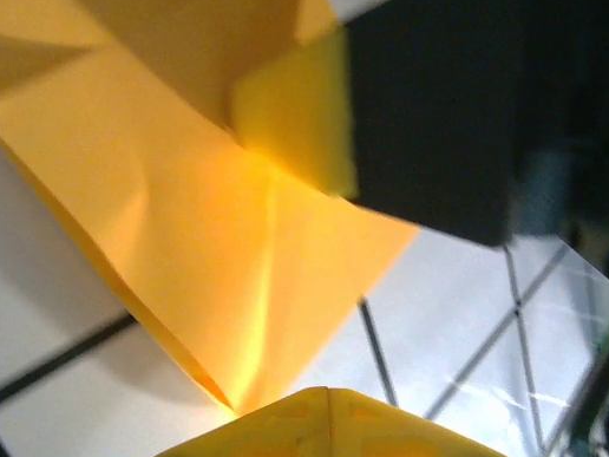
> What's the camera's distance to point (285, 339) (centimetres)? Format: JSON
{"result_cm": 13.3}
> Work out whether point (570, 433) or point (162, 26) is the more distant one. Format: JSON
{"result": "point (570, 433)"}
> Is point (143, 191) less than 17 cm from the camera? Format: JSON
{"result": true}
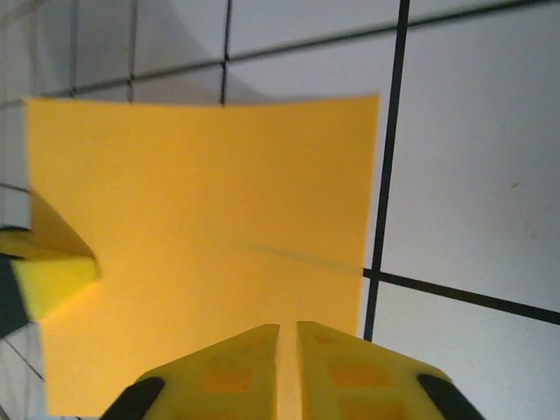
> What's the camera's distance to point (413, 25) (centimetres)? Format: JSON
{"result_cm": 13.2}
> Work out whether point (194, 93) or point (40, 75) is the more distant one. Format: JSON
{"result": "point (40, 75)"}
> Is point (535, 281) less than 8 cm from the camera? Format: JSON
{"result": false}
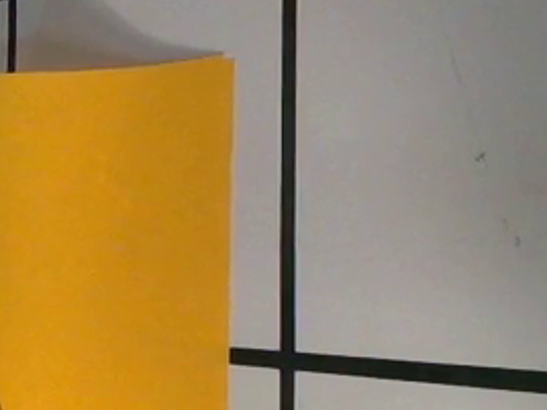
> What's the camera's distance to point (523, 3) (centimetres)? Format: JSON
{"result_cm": 14.7}
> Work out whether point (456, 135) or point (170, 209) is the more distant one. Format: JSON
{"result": "point (170, 209)"}
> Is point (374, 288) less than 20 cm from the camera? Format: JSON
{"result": true}
